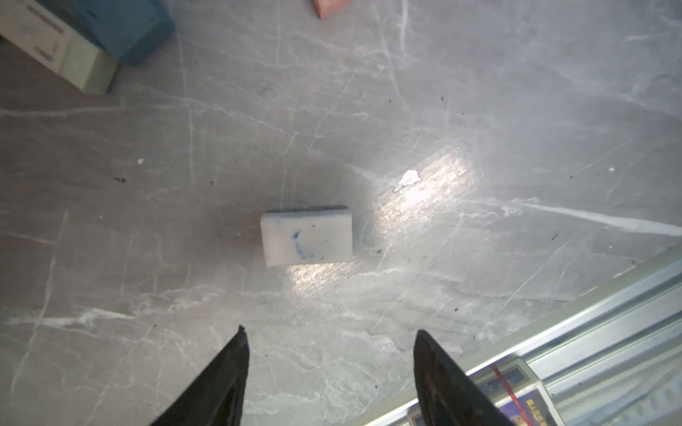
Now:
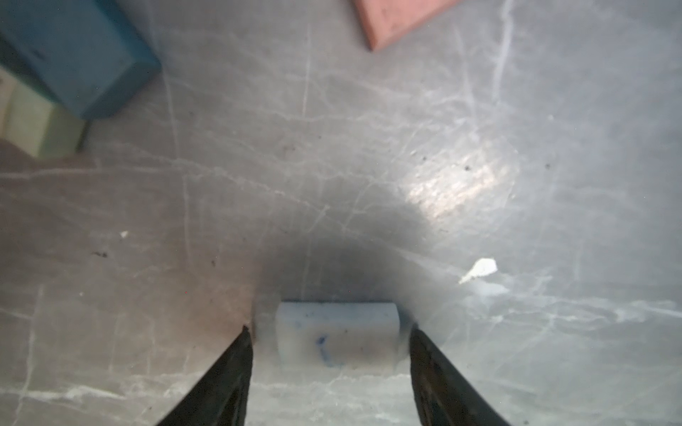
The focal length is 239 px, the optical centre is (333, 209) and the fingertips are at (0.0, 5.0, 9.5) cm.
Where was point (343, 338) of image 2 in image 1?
[312, 232]
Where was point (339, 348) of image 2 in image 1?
[309, 241]
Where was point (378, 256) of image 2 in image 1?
[335, 171]
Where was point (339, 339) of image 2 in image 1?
[309, 232]
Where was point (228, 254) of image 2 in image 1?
[223, 175]
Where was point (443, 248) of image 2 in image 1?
[380, 163]
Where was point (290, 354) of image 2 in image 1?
[272, 250]
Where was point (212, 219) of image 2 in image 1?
[211, 145]
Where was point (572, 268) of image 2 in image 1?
[469, 175]
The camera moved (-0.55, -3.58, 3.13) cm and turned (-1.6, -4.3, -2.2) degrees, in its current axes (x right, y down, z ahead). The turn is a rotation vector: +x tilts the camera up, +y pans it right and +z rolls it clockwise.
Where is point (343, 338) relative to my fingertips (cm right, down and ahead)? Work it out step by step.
Same point in image 1: (312, 232)
Lens distortion: small
With the camera's turn undone = (312, 232) rotated by (1.6, 4.3, 2.2) degrees = (329, 225)
Parallax in y = 225 − 338 = -113 px
Pixels from centre = 225 − 209 = 16 px
Depth = (focal length × move down − pixels from centre × move ahead) / parallax = (239 × (-3.58) − 16 × 3.13) / (-113) = (-855.62 − 50.08) / (-113) = -905.7 / (-113) = 8.0 cm
Right of the camera ≈ 0.3 cm
Down from the camera ≈ 4.1 cm
From the fingertips = (right, down, depth) − fingertips = (0.3, 4.1, 8.0) − (0.0, 5.0, 9.5) = (0.3, -0.9, -1.5) cm
Is that point where the fingertips would close? maybe
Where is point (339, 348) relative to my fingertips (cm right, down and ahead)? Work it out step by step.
Same point in image 1: (309, 241)
Lens distortion: small
With the camera's turn undone = (309, 241) rotated by (1.6, 4.3, 2.2) degrees = (326, 233)
Parallax in y = 233 − 348 = -115 px
Pixels from centre = 233 − 209 = 24 px
Depth = (focal length × move down − pixels from centre × move ahead) / parallax = (239 × (-3.58) − 24 × 3.13) / (-115) = (-855.62 − 75.12) / (-115) = -930.74 / (-115) = 8.1 cm
Right of the camera ≈ 0.2 cm
Down from the camera ≈ 4.4 cm
From the fingertips = (right, down, depth) − fingertips = (0.2, 4.4, 8.1) − (0.0, 5.0, 9.5) = (0.2, -0.6, -1.4) cm
Is that point where the fingertips would close? maybe
